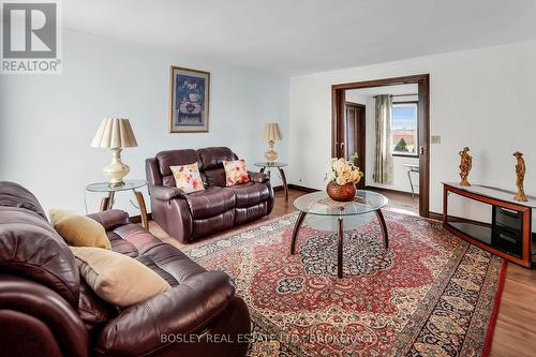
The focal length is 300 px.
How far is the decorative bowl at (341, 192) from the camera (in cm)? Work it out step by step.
Edge pixels: (325, 190), (356, 192)
Actual size ≈ 30.5 cm
Size in the image = √((356 - 325)² + (192 - 190)²) = 31 px
Depth = focal length · actual size / size in the image = 300 · 30.5 / 31 = 295.2 cm
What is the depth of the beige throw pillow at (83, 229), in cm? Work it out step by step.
Edge pixels: (50, 222), (109, 239)
Actual size ≈ 36.6 cm
Size in the image = √((109 - 50)² + (239 - 222)²) = 61 px
Depth = focal length · actual size / size in the image = 300 · 36.6 / 61 = 180.0 cm
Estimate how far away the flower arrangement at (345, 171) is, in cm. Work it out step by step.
Edge pixels: (327, 174), (363, 174)
Actual size ≈ 35.6 cm
Size in the image = 363 - 327 = 36 px
Depth = focal length · actual size / size in the image = 300 · 35.6 / 36 = 296.7 cm
